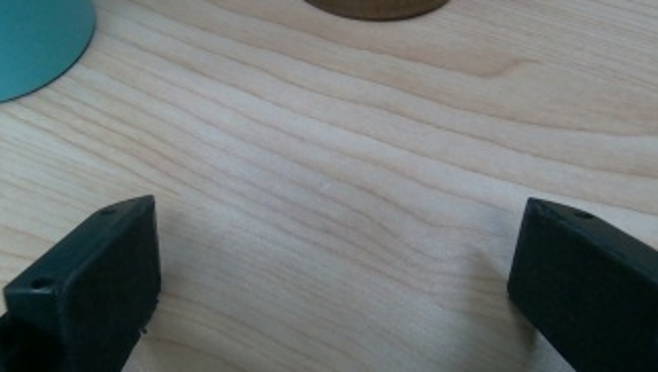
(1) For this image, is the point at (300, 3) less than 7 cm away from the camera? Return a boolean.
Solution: False
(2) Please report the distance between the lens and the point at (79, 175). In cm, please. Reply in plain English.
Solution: 11.1 cm from the camera.
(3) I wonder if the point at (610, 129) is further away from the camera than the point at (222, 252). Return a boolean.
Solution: True
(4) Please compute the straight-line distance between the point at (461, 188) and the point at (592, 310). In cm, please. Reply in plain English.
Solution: 4.9 cm
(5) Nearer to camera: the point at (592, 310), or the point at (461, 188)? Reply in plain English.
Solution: That would be the point at (592, 310).
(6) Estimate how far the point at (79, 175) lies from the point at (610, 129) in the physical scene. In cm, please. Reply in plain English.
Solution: About 14.6 cm.
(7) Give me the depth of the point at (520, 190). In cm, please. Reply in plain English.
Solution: About 11.8 cm from the camera.
